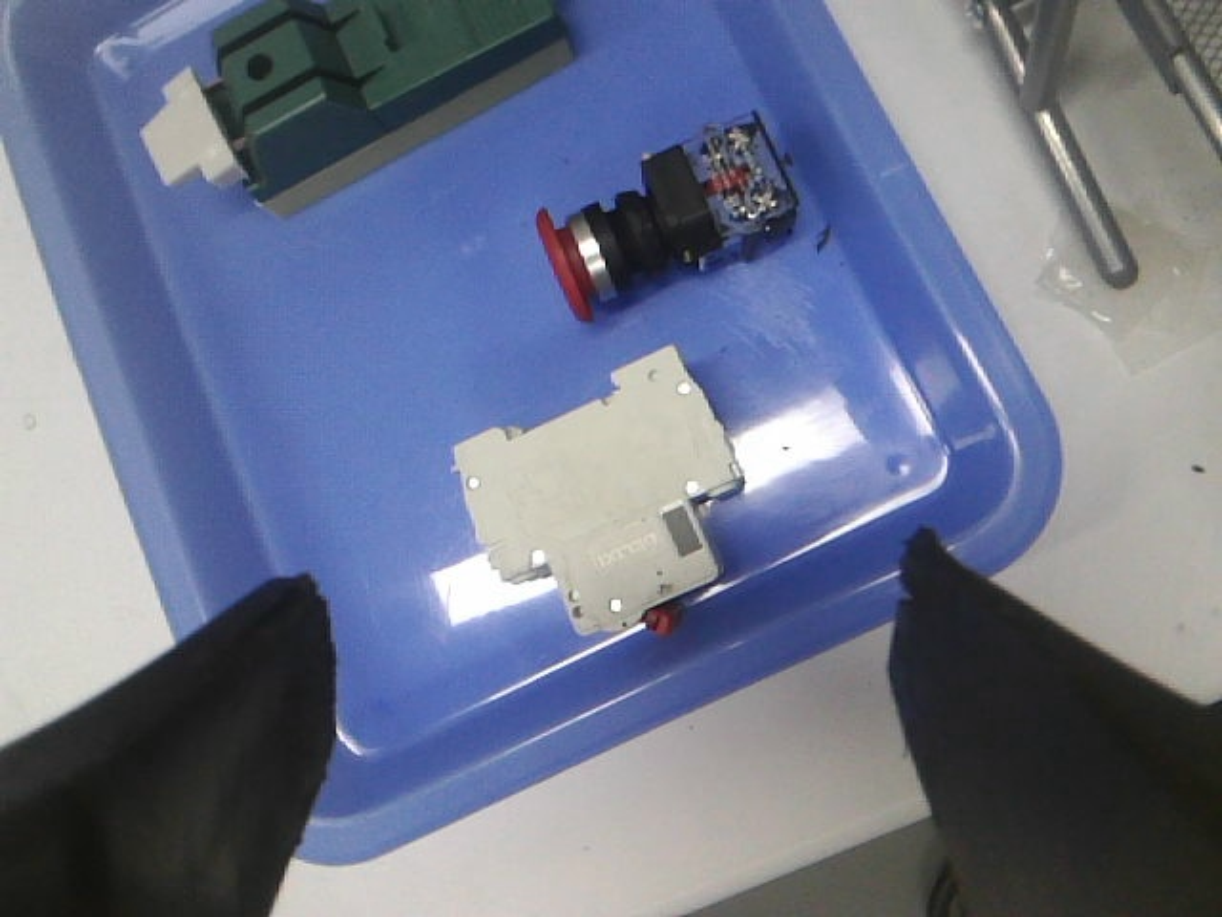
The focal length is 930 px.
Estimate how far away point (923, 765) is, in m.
0.105
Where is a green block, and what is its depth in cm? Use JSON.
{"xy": [365, 79], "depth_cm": 29.9}
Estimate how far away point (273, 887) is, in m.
0.095
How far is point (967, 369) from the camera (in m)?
0.262
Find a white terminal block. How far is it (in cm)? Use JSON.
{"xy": [596, 493], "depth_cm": 26.5}
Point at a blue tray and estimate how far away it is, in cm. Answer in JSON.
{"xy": [308, 461], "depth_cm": 32.0}
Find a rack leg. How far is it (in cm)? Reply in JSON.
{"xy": [1070, 155], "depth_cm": 27.7}
